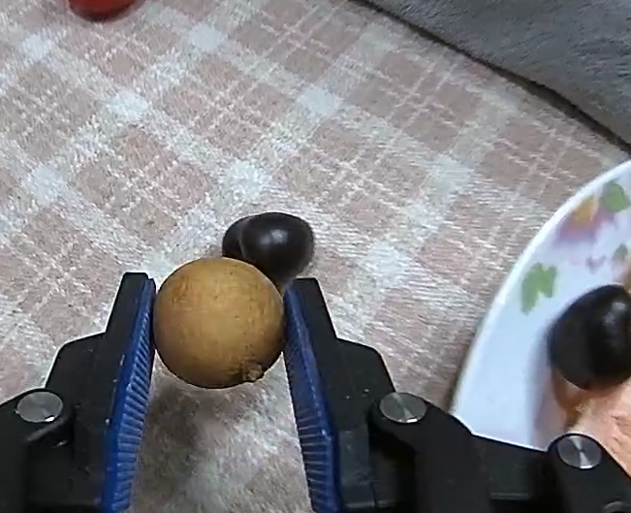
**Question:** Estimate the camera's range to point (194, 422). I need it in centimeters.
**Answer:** around 15.2 centimeters

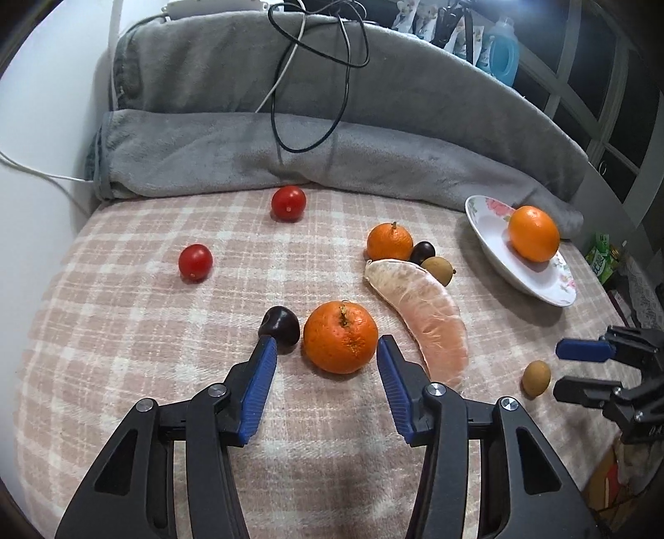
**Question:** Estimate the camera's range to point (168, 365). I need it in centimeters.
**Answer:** around 12.0 centimeters

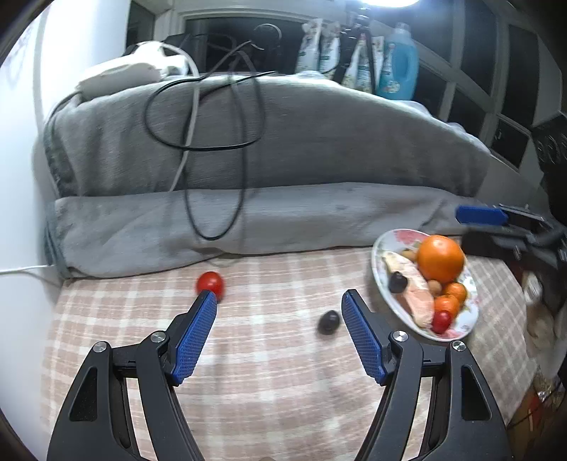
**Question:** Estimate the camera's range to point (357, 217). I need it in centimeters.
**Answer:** around 27.6 centimeters

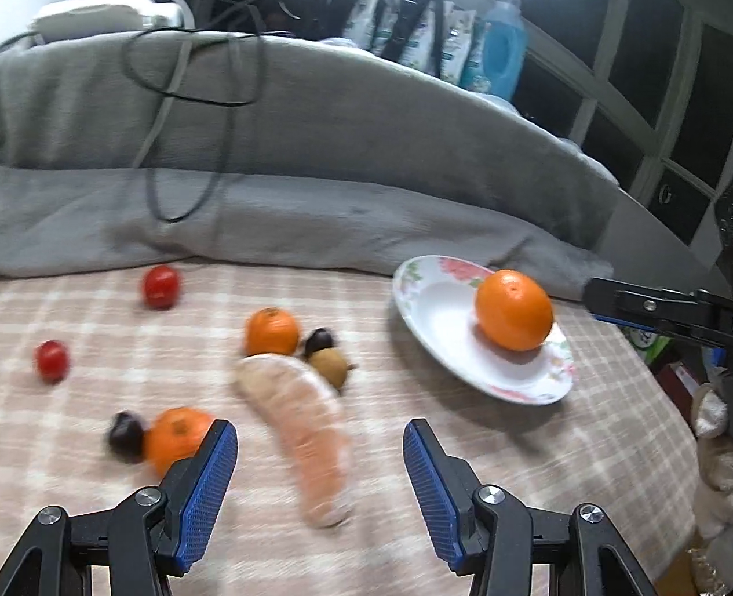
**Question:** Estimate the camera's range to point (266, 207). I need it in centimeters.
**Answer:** around 28.3 centimeters

